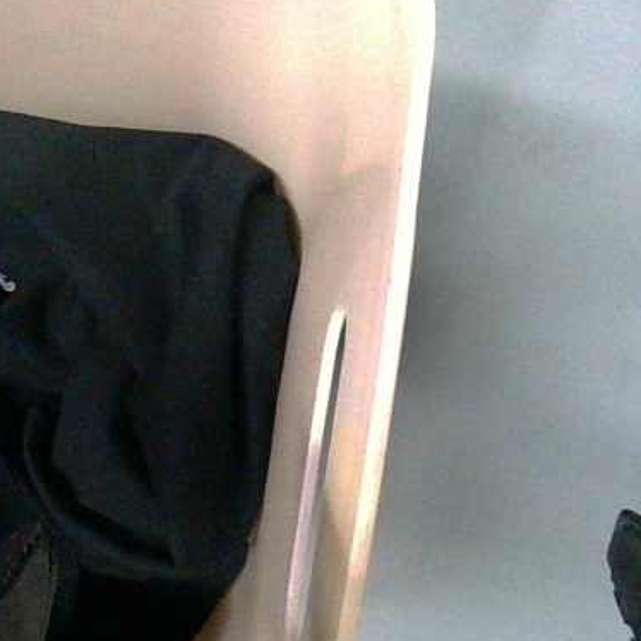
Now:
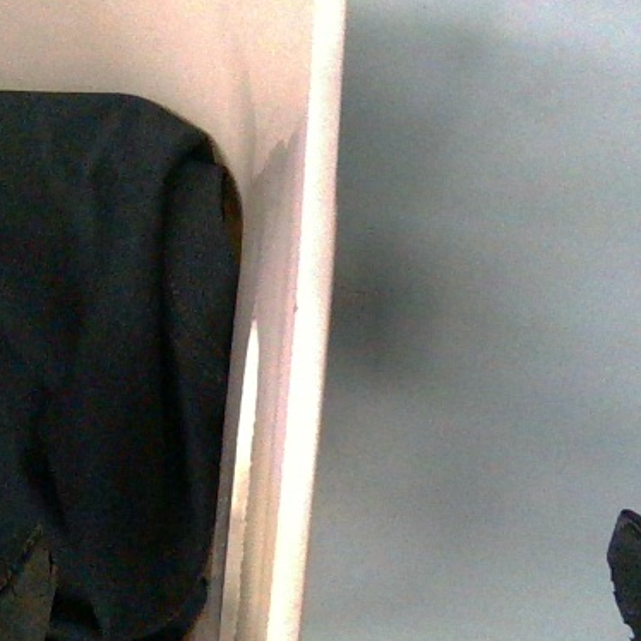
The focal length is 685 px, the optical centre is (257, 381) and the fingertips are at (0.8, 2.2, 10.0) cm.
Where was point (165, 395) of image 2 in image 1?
[233, 378]
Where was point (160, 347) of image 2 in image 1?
[232, 338]
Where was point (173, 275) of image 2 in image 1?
[246, 282]
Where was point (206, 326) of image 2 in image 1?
[269, 324]
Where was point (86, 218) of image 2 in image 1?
[172, 233]
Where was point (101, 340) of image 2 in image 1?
[186, 329]
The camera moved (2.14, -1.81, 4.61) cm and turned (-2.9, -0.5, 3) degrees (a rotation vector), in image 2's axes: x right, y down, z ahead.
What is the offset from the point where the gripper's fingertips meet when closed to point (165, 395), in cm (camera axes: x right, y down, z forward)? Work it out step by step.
In image 1: (233, 378)
Lens distortion: small
Without the rotation = (233, 378) rotated by (2.9, 0.5, -3) degrees = (238, 344)
Parallax in x = 238 − 165 = 73 px
Pixels from centre = 238 − 257 = -19 px
Depth = (focal length × move right − pixels from centre × move ahead) / parallax = (685 × 2.14 − (-19) × 4.61) / 73 = (1465.9 − (-87.59)) / 73 = 1553.49 / 73 = 21.3 cm
Right of the camera = (x − centre x) × depth / focal length = (165 − 257) × 21.3 / 685 = -2.9 cm
Down from the camera = (y − centre y) × depth / focal length = (395 − 381) × 21.3 / 685 = 0.4 cm
From the fingertips = (right, down, depth) − fingertips = (-2.9, 0.4, 21.3) − (0.8, 2.2, 10.0) = (-3.7, -1.8, 11.3) cm
If I closed now, would that point be between the fingertips? no
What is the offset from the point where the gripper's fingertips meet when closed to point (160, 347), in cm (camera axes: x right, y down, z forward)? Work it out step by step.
In image 1: (232, 338)
Lens distortion: small
Without the rotation = (232, 338) rotated by (2.9, 0.5, -3) degrees = (235, 304)
Parallax in x = 235 − 160 = 75 px
Pixels from centre = 235 − 257 = -22 px
Depth = (focal length × move right − pixels from centre × move ahead) / parallax = (685 × 2.14 − (-22) × 4.61) / 75 = (1465.9 − (-101.42)) / 75 = 1567.32 / 75 = 20.9 cm
Right of the camera = (x − centre x) × depth / focal length = (160 − 257) × 20.9 / 685 = -3.0 cm
Down from the camera = (y − centre y) × depth / focal length = (347 − 381) × 20.9 / 685 = -1.0 cm
From the fingertips = (right, down, depth) − fingertips = (-3.0, -1.0, 20.9) − (0.8, 2.2, 10.0) = (-3.8, -3.2, 10.9) cm
If I closed now, would that point be between the fingertips? no
